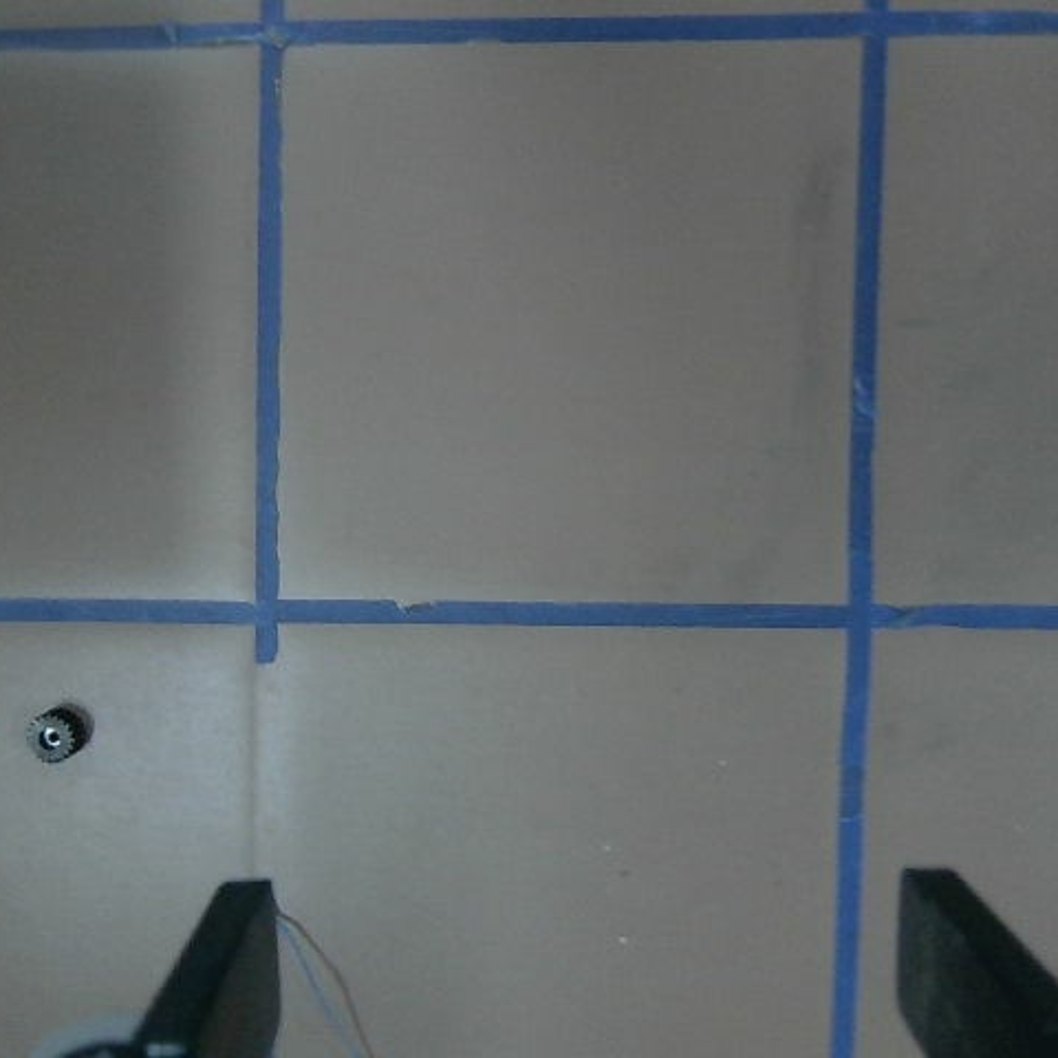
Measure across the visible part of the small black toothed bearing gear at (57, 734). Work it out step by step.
Actual size ~ 2.7 cm
Opposite edges: (30, 748), (90, 718)
Size in the image = sqrt((90 - 30)**2 + (748 - 718)**2) = 67 px
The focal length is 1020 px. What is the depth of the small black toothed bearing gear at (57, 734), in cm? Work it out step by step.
Depth = focal length * actual size / size in the image = 1020 * 2.7 / 67 = 41.1 cm
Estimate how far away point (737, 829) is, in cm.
42.6
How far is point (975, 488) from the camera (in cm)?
41.5
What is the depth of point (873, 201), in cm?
41.0
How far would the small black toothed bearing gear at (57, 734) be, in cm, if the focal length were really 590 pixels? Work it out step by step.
Depth = focal length * actual size / size in the image = 590 * 2.7 / 67 = 23.8 cm
